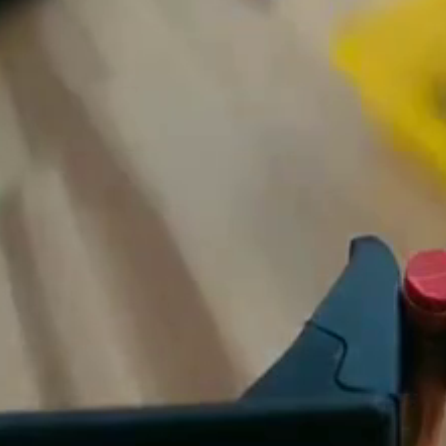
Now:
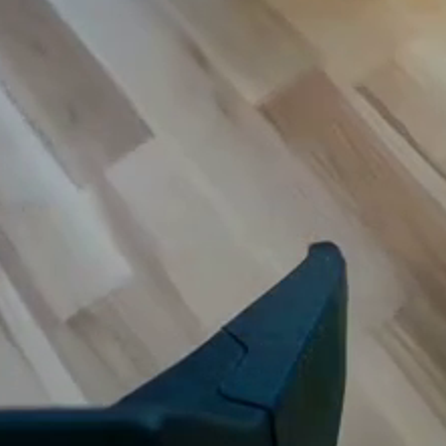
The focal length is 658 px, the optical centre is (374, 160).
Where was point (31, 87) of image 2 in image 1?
[163, 368]
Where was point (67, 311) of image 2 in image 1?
out of view
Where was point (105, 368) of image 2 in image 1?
out of view
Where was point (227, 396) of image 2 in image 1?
on the gripper
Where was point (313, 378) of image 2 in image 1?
on the gripper
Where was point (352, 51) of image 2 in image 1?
out of view
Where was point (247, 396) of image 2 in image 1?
on the gripper
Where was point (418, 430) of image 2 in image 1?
out of view
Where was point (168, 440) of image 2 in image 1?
on the gripper
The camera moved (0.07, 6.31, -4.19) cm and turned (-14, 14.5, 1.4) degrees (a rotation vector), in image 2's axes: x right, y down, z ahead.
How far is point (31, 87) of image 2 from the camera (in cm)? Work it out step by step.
Match in image 1: (163, 368)
Lens distortion: small
With the camera's turn undone = (163, 368) rotated by (14, -14.5, -1.4) degrees = (-22, 222)
Parallax in y = 222 - 87 = 135 px
Pixels from centre = 222 - 160 = 62 px
Depth = (focal length * move down - pixels from centre * move ahead) / parallax = (658 * 6.31 - 62 * (-4.19)) / 135 = (4151.98 - (-259.78)) / 135 = 4411.76 / 135 = 32.7 cm
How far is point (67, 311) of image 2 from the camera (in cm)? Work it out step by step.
Match in image 1: out of view, so can't triangulate
Estimated depth ~ 27.8 cm
